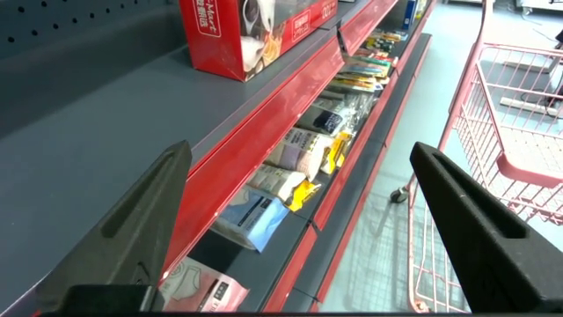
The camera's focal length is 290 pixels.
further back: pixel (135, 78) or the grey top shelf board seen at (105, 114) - Pixel (135, 78)
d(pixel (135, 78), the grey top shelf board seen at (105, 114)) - 6 cm
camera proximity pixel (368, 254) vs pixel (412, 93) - Pixel (368, 254)
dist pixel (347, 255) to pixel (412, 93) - 136 cm
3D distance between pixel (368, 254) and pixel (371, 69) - 73 cm
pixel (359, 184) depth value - 125 cm
